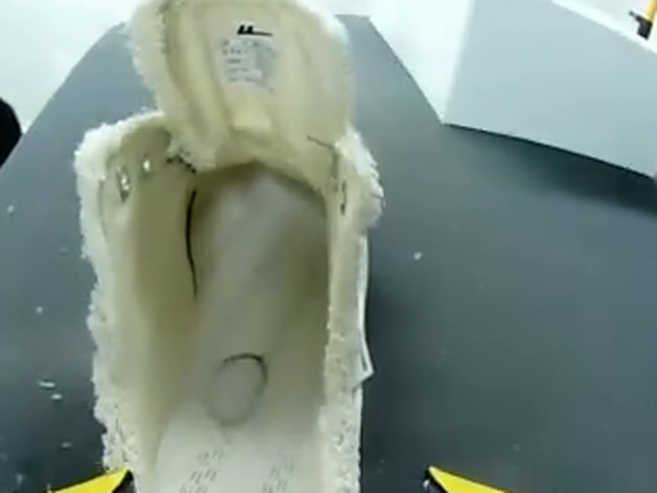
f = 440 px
Give me the range from the camera to the spot at pixel 602,253.
A) 6.8 centimeters
B) 56.6 centimeters
C) 13.7 centimeters
D) 27.9 centimeters
D
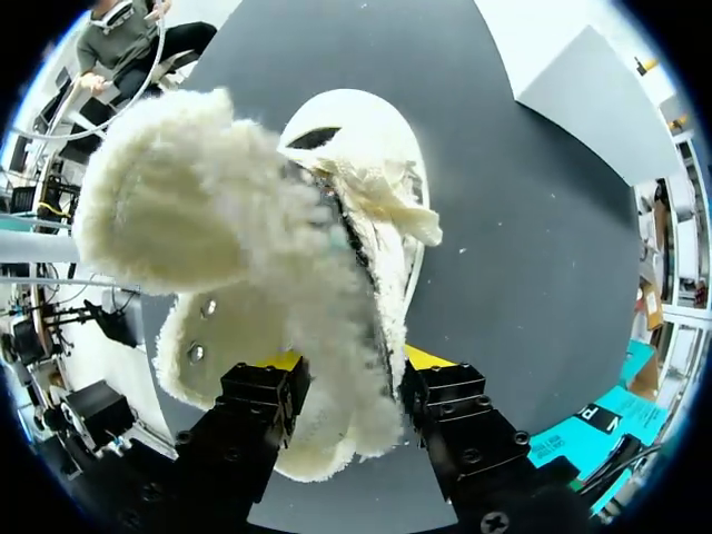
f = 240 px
Give me the range from the camera to the spot at pixel 510,404.
A) 15.8 centimeters
B) 24.9 centimeters
A
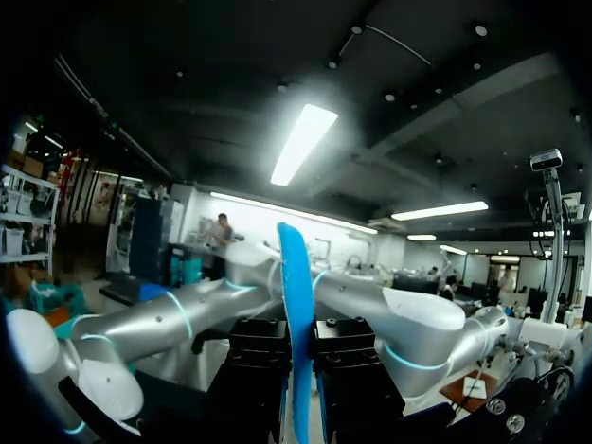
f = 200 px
Give me the range from the camera to the spot at pixel 201,238.
A) 539.4 centimeters
B) 321.5 centimeters
C) 191.7 centimeters
A
